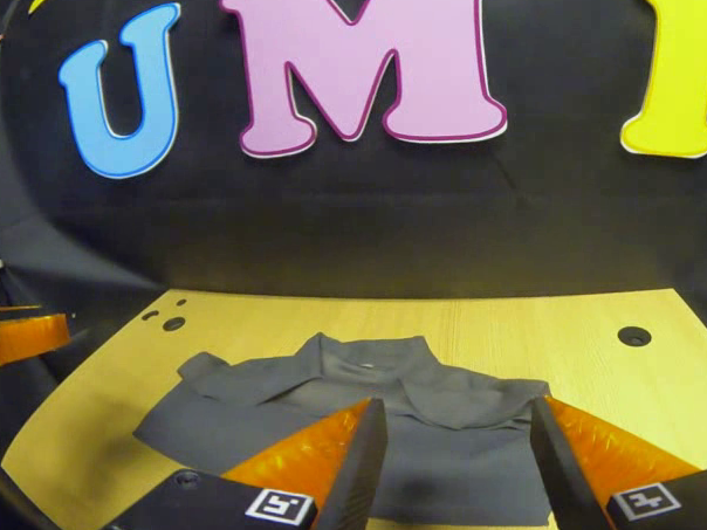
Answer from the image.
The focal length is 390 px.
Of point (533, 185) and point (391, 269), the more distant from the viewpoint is point (391, 269).
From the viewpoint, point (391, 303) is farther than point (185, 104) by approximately 19.0 cm.
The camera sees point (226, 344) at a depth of 63.4 cm.
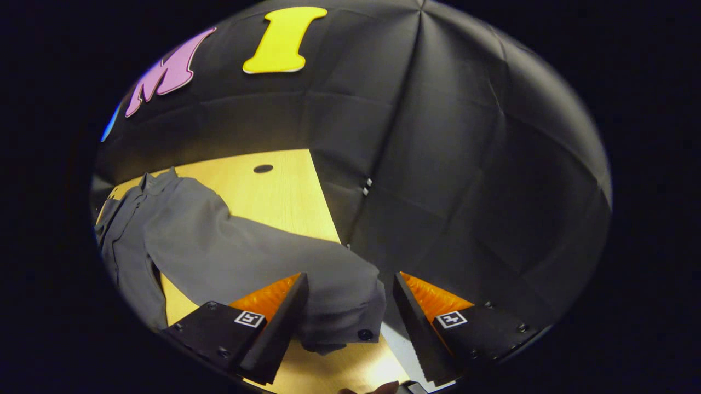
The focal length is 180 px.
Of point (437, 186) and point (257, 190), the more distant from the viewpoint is point (437, 186).
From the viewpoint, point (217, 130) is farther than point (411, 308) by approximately 30.0 cm.
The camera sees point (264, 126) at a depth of 45.8 cm.
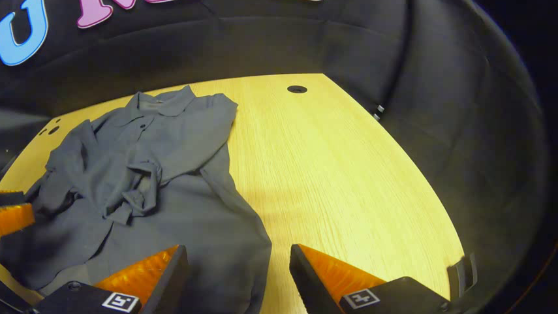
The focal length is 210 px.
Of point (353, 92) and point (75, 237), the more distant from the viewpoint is point (353, 92).
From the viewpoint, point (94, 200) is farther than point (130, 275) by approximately 13.7 cm.
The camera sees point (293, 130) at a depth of 41.6 cm.
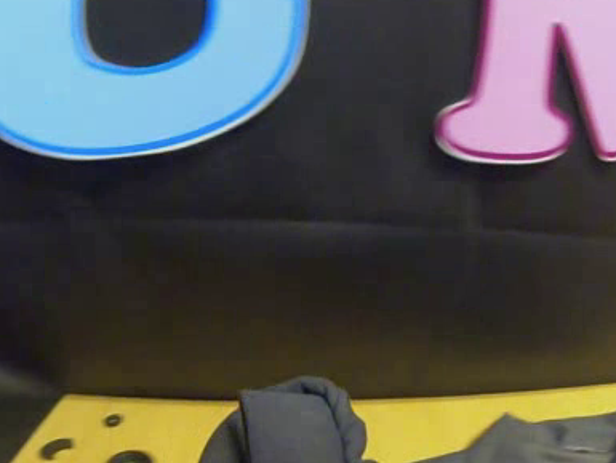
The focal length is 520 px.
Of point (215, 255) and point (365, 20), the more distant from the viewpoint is point (215, 255).
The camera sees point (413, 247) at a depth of 45.1 cm.
